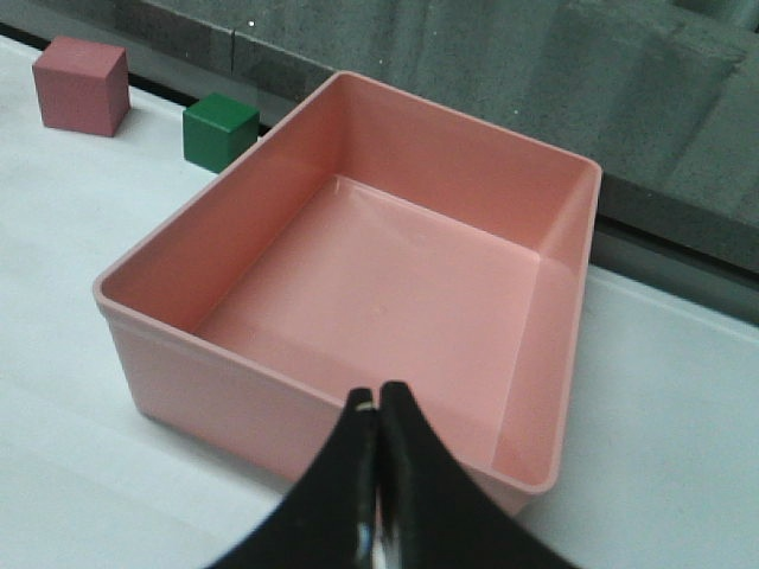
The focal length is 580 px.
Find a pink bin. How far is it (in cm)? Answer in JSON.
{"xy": [394, 237], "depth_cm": 52.1}
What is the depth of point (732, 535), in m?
0.379
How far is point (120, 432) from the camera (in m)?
0.342
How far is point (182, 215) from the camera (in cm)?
33.7
